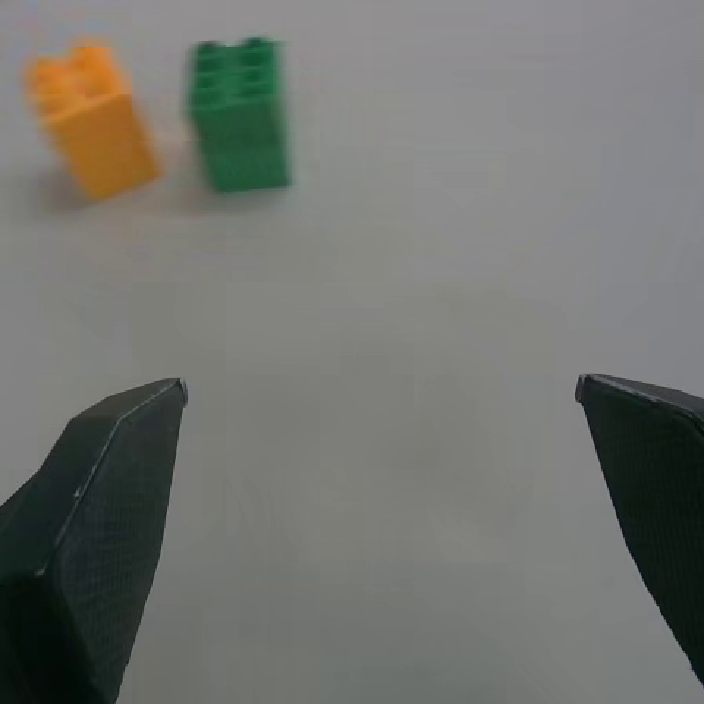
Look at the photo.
**Question:** Tell me how long the orange-yellow cube is, end to end. A rough figure will do. Spell it out.
**Answer:** five centimetres

**Question:** I'd like to know the width of the orange-yellow cube. A rough figure will do. Spell it out.
**Answer:** three centimetres

